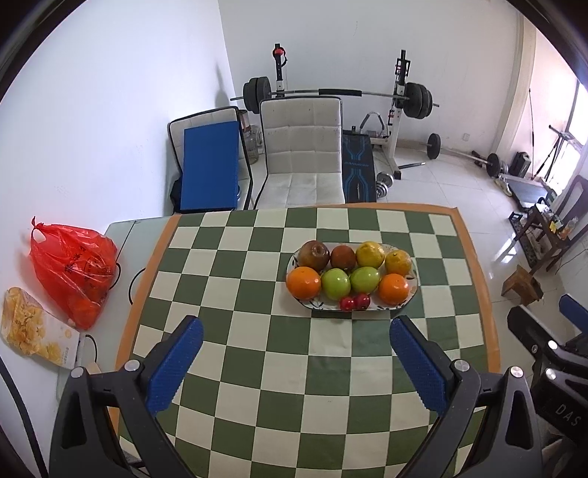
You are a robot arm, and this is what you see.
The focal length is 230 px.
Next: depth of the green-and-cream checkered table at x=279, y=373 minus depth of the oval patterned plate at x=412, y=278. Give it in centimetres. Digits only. -6.9
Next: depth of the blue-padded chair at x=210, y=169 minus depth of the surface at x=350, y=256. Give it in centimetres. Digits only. 56.9
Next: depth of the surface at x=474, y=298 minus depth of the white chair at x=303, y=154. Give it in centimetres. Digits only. -72.6
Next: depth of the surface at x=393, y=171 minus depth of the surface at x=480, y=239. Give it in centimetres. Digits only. 51.3
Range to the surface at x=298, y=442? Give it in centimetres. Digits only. 27.3
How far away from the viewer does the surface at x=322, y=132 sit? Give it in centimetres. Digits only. 102.9
